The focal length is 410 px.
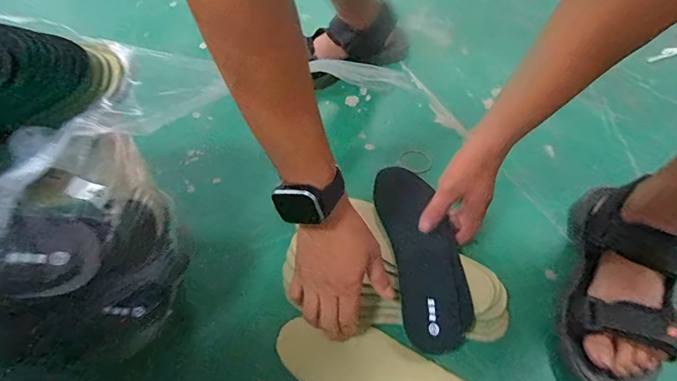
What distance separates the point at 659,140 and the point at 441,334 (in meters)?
0.558

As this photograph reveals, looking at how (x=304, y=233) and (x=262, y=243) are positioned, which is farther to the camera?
(x=262, y=243)

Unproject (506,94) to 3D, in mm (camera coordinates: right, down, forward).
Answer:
(162, -93, 392)

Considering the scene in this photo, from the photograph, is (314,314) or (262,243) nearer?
(314,314)

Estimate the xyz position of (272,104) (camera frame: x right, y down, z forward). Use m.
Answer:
(-0.051, -0.067, 0.314)

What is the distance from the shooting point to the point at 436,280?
45.1 centimetres

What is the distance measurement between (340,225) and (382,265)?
0.227ft

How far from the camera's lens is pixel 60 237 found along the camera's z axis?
31.6cm

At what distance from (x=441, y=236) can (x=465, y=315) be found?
9.1 cm

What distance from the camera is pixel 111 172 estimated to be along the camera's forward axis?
1.214 feet

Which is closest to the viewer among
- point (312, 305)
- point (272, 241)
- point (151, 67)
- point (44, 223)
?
point (44, 223)

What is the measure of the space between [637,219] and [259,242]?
1.466 feet

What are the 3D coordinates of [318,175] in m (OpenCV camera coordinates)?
(-0.018, -0.013, 0.350)

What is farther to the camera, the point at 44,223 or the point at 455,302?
the point at 455,302

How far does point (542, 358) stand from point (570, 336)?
38 mm

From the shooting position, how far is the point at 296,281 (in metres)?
0.432

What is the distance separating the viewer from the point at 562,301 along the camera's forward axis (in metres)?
0.469

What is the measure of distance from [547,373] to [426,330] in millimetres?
131

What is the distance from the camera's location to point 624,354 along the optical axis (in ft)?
1.322

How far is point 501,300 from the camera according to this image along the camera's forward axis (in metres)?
0.457

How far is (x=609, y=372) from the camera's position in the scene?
400mm

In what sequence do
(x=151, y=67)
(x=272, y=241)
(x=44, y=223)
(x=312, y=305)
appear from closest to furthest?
(x=44, y=223), (x=151, y=67), (x=312, y=305), (x=272, y=241)

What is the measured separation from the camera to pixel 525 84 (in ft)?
1.203
